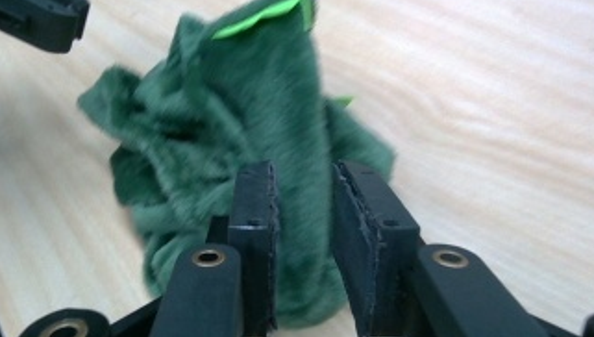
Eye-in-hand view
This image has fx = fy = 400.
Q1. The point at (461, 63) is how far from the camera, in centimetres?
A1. That's 26 cm.

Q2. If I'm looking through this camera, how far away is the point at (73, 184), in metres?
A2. The point at (73, 184) sits about 0.24 m away.

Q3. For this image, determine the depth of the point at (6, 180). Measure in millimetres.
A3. 255 mm or so.

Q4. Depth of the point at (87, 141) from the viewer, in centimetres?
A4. Depth: 27 cm.

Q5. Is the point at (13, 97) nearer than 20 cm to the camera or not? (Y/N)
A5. N

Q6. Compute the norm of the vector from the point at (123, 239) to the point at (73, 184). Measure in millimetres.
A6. It comes to 63 mm.

